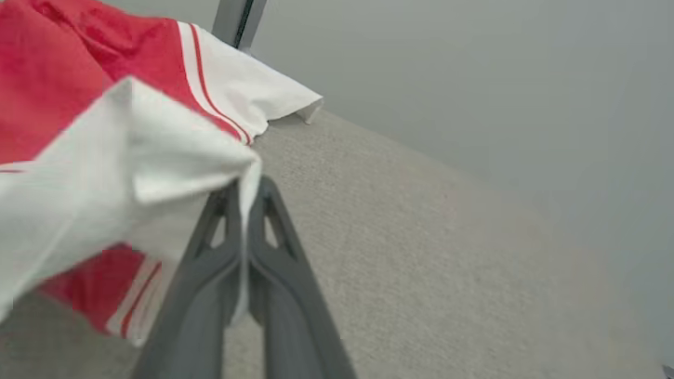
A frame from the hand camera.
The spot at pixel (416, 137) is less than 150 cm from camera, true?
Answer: yes
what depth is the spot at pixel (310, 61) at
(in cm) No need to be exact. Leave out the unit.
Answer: 66
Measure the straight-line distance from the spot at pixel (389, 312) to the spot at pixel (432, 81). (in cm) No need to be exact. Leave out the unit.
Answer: 46
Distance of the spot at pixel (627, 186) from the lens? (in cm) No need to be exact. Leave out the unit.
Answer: 69
